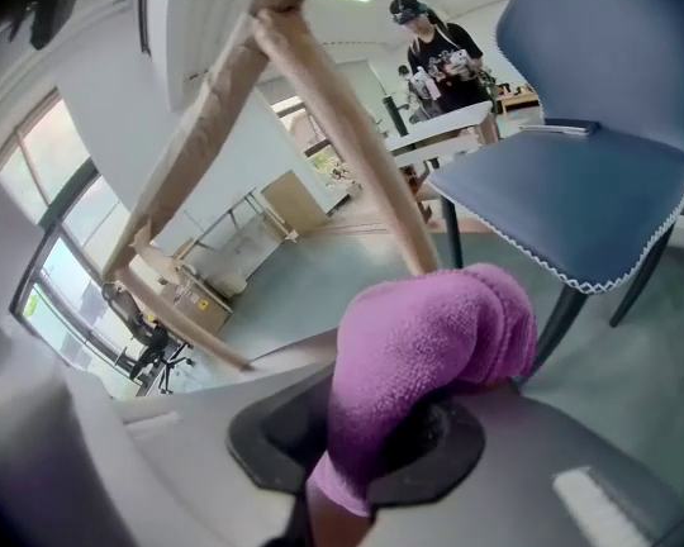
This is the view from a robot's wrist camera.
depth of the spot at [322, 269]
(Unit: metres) Approximately 1.319 m.
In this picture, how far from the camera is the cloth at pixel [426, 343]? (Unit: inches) Approximately 2.2 in.
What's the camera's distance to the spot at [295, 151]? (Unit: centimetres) Approximately 262.7 cm.
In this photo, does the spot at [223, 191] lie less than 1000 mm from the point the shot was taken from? No.
